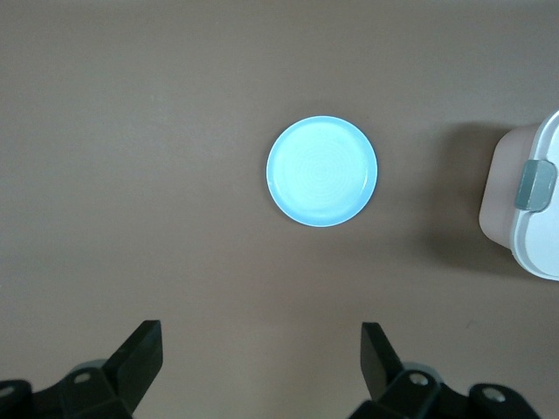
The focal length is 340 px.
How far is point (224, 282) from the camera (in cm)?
62.5
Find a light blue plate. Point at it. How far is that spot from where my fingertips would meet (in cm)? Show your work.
Where the fingertips would meet: at (261, 341), depth ≈ 16.4 cm
Light blue plate: at (320, 169), depth ≈ 58.3 cm
Ahead = object depth − fingertip depth = 58.3 − 16.4 = 41.9 cm
Right of the fingertips ≈ 7.7 cm
Down from the fingertips ≈ -13.7 cm
Distance = √(ahead² + right² + down²) = √(41.9² + 7.7² + (-13.7)²) = 44.8 cm
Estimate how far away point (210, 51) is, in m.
0.565
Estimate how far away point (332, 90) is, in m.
0.569
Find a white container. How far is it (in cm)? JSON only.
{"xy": [519, 214], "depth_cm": 44.2}
